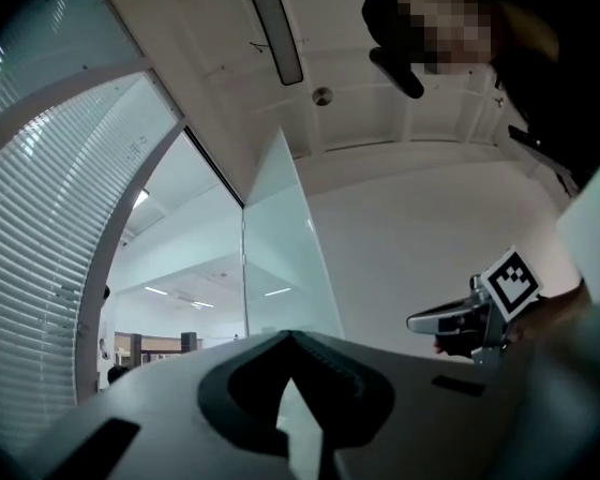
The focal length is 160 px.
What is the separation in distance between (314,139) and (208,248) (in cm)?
222.9

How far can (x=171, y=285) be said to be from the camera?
2170 millimetres

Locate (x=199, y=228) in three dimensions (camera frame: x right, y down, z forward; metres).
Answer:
(-1.541, -0.191, 2.239)

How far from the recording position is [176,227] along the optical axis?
2.41m

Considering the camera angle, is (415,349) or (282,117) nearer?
(415,349)

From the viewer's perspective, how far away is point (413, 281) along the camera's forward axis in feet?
3.92

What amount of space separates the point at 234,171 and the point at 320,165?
4.502 ft

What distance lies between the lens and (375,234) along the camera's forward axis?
146.5 cm

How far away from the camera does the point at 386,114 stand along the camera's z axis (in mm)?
2061

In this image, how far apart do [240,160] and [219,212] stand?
96.5 centimetres

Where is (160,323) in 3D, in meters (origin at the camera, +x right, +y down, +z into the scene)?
(-2.288, 1.334, 1.911)

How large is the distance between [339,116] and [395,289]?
2.43 metres

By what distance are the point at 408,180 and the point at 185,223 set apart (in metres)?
3.35

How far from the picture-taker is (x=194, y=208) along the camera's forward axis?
2.52 meters

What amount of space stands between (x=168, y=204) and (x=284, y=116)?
8.433 ft

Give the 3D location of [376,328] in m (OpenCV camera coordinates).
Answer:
(0.601, 0.676, 1.082)

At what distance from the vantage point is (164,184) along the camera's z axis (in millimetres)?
2220

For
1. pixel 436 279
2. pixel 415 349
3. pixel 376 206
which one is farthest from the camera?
pixel 376 206

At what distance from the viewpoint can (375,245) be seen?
1.41 m

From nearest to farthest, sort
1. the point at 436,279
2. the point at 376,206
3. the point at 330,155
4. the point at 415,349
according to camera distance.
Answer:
the point at 415,349 → the point at 436,279 → the point at 376,206 → the point at 330,155

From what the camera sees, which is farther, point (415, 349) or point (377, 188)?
point (377, 188)

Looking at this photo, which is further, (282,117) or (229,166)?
(282,117)

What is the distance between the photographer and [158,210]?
2.53 m
